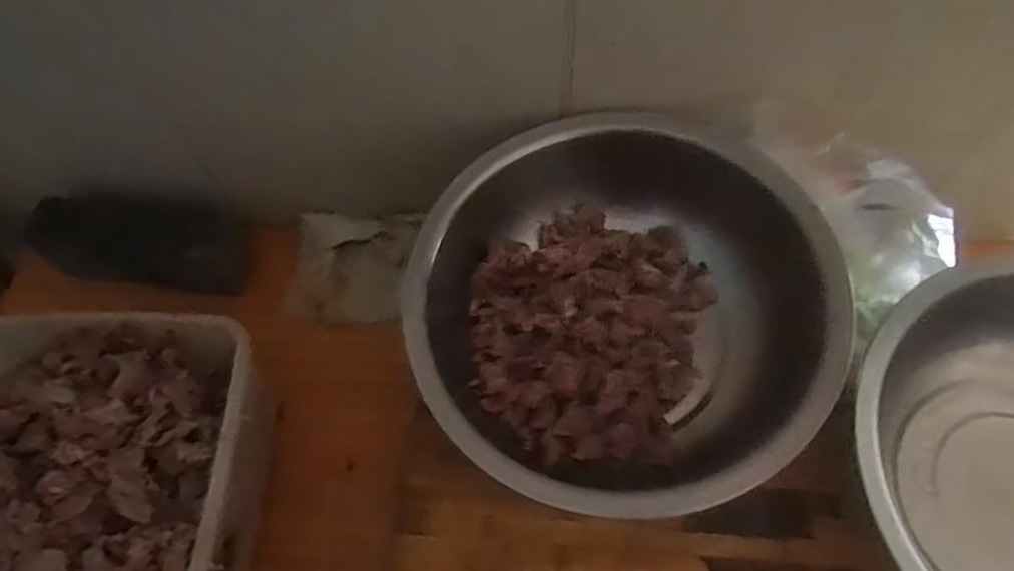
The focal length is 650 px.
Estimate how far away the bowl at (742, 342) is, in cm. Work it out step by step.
Edges: (402, 316), (854, 316)
Actual size ~ 40.3 cm
Size in the image = 854 - 402 = 452 px
Distance = focal length * actual size / size in the image = 650 * 40.3 / 452 = 58.0 cm
